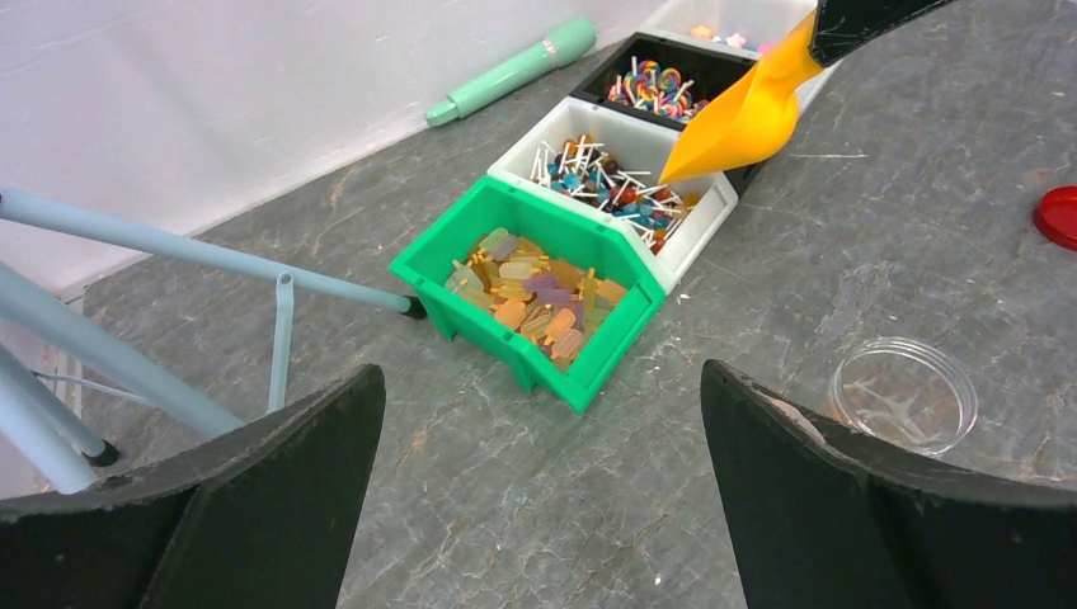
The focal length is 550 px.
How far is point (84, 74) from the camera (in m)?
0.50
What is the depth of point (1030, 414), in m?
0.37
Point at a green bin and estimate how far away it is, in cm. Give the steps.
Position in the image: (495, 206)
Opposite edges: (441, 217), (625, 352)
Span in pixels = √((625 − 441)² + (352 − 217)²) = 228 px
Physical span ≈ 18.5 cm
Depth = focal length × physical span ÷ span in pixels = 550 × 18.5 ÷ 228 = 44.6 cm
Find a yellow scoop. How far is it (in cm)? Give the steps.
Position in the image: (742, 127)
Opposite edges: (730, 87), (782, 145)
Span in pixels = √((782 − 730)² + (145 − 87)²) = 78 px
Physical span ≈ 4.7 cm
Depth = focal length × physical span ÷ span in pixels = 550 × 4.7 ÷ 78 = 33.1 cm
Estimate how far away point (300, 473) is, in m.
0.10
